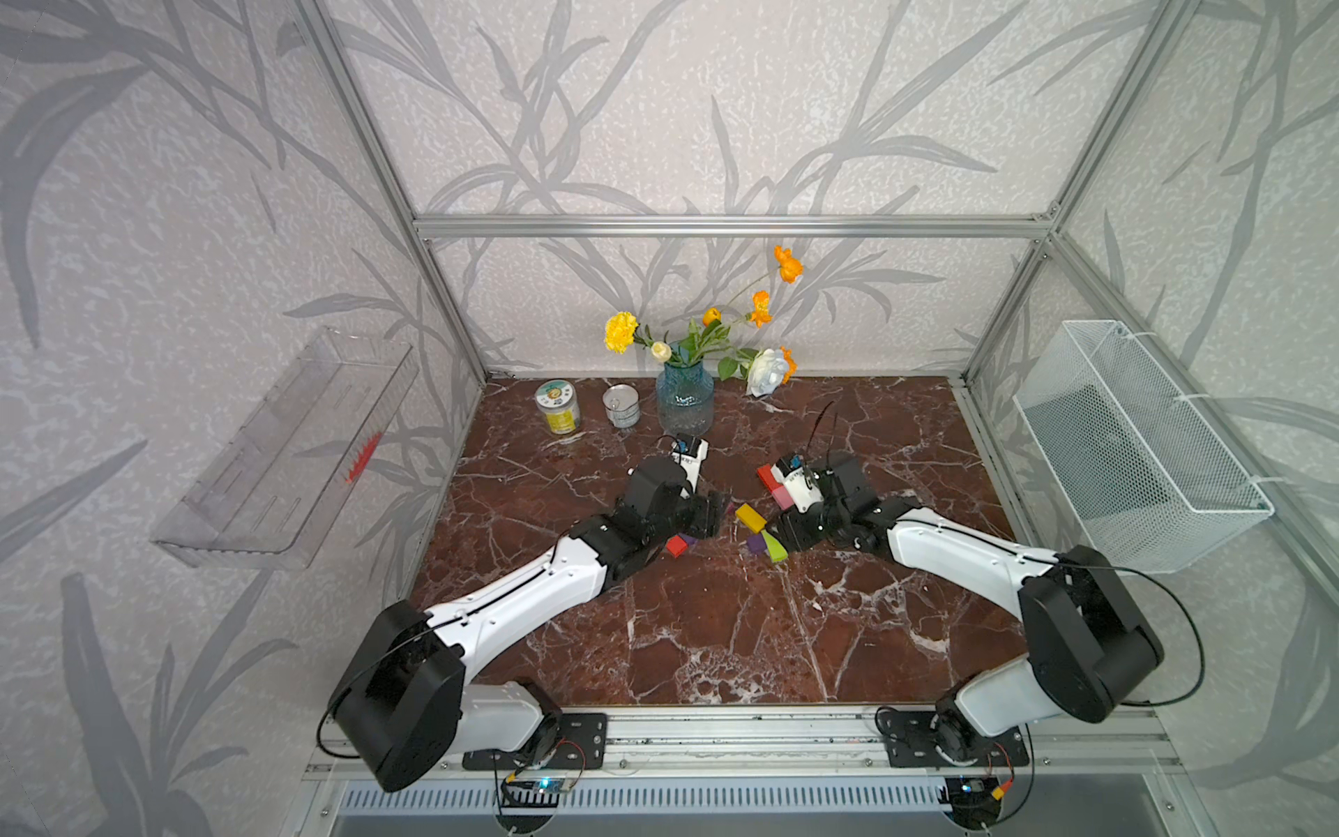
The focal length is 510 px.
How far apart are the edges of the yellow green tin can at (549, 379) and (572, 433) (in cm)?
12.5
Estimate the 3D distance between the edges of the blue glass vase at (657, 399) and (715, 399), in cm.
11.7
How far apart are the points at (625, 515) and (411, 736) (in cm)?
29.8
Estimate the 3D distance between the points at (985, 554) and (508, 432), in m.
0.946
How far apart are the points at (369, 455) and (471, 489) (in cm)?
35.2
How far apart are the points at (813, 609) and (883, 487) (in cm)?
30.8
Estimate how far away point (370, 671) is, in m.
0.427
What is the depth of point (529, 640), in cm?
84.7
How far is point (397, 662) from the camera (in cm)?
46.8
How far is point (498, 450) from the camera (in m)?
1.100
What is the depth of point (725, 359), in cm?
92.4
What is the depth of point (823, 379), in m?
1.227
